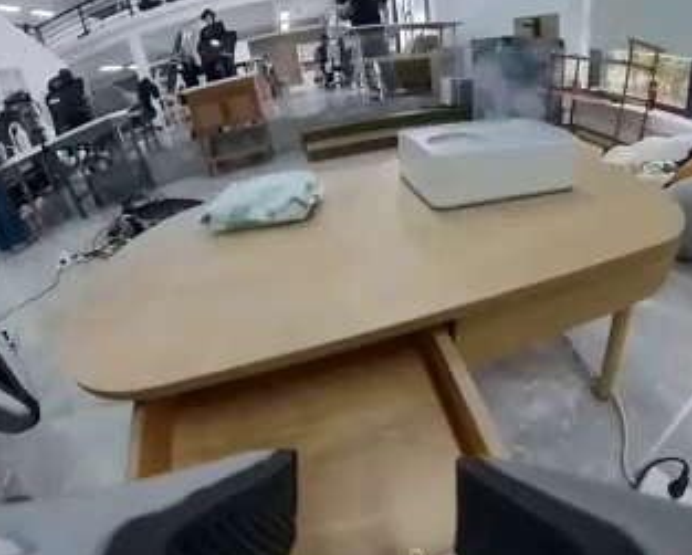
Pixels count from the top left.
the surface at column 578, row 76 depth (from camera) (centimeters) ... 197.9
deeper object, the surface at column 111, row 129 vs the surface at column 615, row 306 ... surface at column 111, row 129
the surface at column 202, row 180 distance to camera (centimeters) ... 296.7
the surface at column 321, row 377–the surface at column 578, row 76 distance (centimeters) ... 287.7
